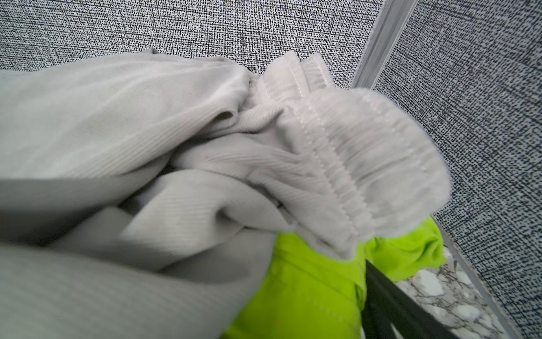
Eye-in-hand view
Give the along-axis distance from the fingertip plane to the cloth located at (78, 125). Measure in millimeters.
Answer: 7
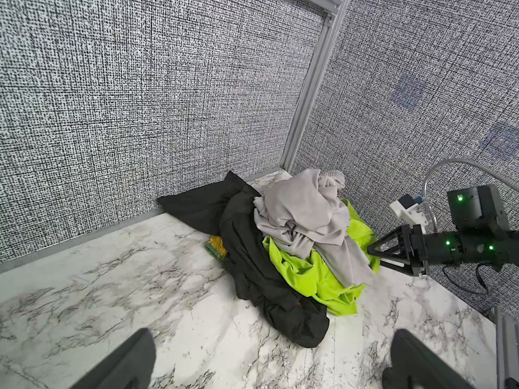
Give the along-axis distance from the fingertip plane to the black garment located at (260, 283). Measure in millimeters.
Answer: 272
